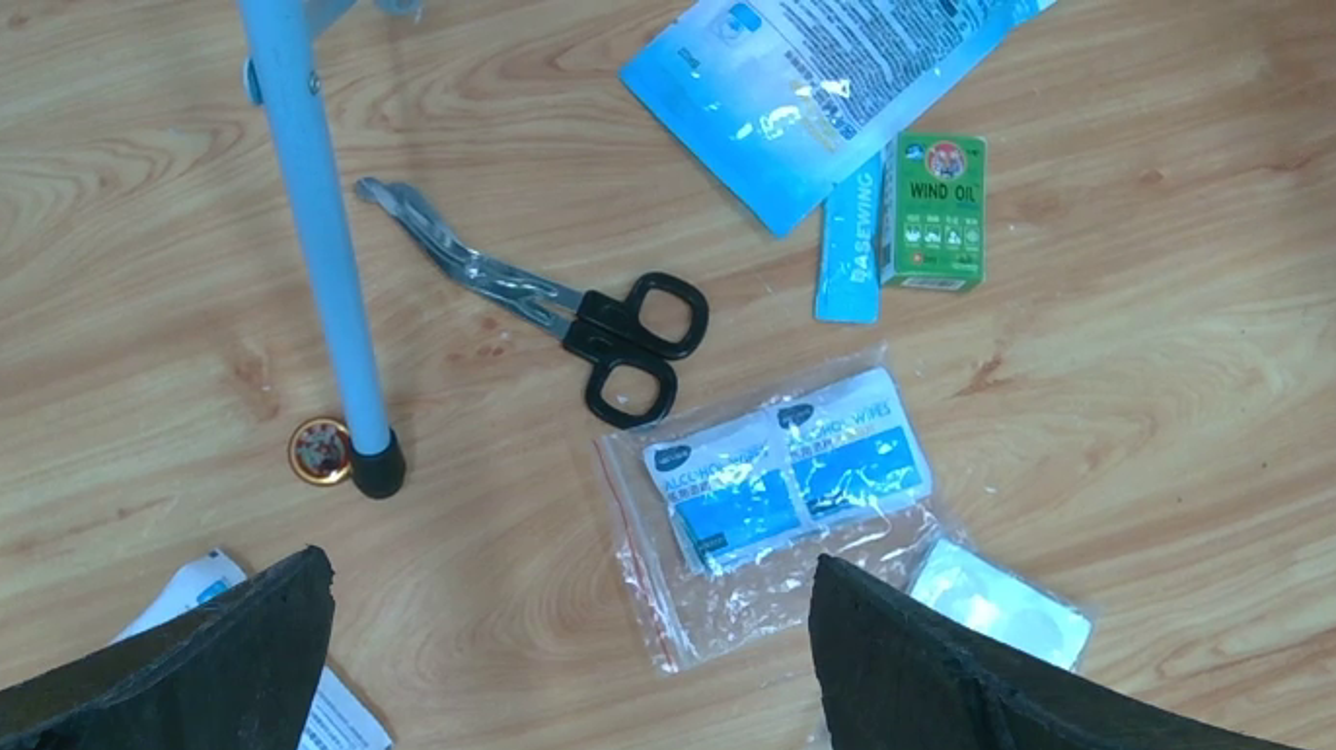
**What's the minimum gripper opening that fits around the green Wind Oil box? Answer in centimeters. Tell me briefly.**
3.8 centimetres or so.

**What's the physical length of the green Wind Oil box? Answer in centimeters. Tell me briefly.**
Maybe 5.8 centimetres.

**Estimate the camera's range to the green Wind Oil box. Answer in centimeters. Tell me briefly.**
About 31.8 centimetres from the camera.

